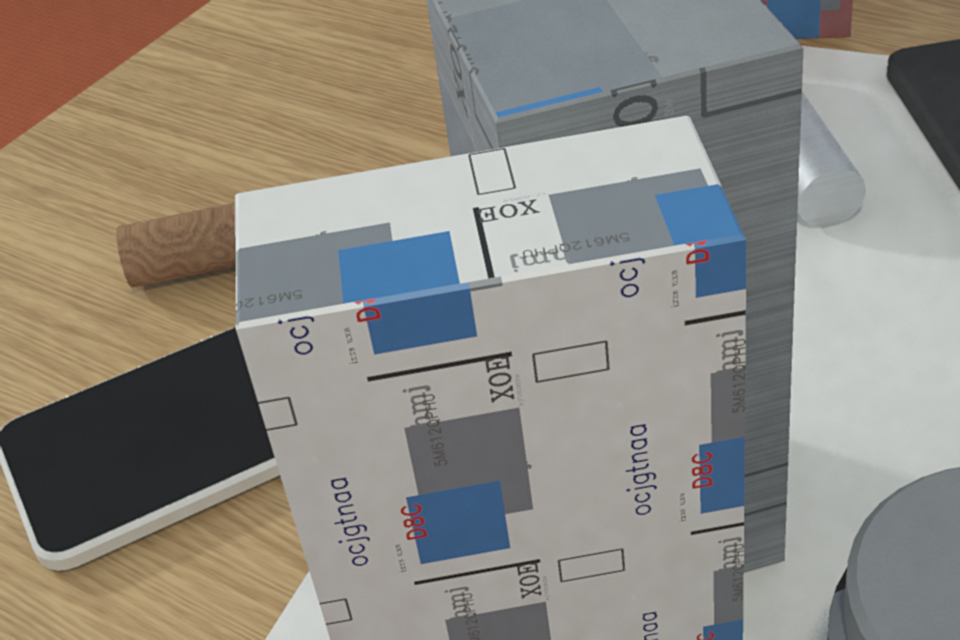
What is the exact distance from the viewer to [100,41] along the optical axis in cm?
250.4

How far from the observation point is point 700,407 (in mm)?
273

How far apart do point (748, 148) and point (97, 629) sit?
25.4 cm

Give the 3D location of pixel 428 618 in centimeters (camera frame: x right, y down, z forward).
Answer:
(-1.1, 6.3, 30.3)

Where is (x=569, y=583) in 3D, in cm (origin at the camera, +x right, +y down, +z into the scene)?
(1.9, 5.6, 30.2)

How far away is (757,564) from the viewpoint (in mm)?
431

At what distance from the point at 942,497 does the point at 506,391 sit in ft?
0.373

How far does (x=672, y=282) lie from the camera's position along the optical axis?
252mm

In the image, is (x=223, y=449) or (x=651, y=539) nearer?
(x=651, y=539)

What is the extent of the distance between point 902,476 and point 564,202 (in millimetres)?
237

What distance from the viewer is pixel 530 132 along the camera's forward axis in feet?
1.026

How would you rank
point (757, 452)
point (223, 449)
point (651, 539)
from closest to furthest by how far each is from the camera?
1. point (651, 539)
2. point (757, 452)
3. point (223, 449)

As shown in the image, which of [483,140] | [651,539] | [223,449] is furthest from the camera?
[223,449]

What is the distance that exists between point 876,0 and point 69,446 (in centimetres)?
42.4

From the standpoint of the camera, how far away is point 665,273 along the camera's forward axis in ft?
0.823

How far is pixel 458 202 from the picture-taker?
0.265 m

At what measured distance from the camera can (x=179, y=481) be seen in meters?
0.477

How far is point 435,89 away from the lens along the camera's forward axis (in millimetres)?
663

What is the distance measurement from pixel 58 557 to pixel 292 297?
0.247m

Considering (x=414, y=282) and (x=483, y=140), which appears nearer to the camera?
(x=414, y=282)

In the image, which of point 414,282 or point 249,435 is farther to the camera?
point 249,435

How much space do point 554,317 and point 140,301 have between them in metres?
0.348

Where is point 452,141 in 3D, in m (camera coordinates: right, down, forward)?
(-0.007, -0.048, 0.383)
